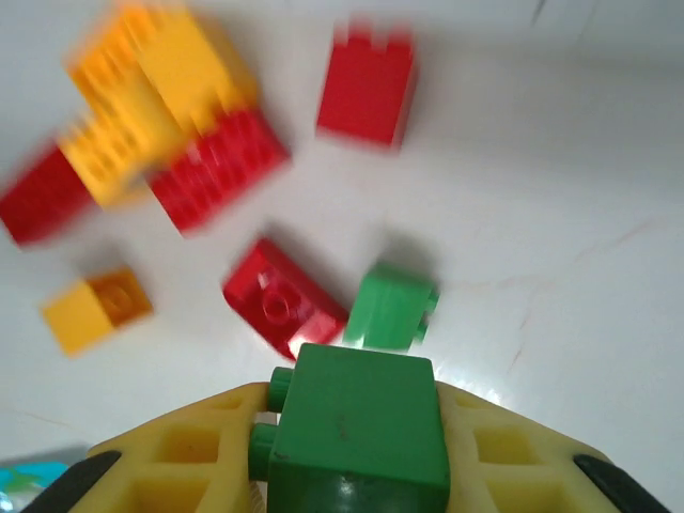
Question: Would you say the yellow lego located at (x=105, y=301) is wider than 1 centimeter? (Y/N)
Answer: Y

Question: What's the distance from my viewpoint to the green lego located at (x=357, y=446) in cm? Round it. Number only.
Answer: 7

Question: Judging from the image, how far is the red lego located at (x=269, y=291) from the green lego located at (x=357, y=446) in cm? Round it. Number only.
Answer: 14

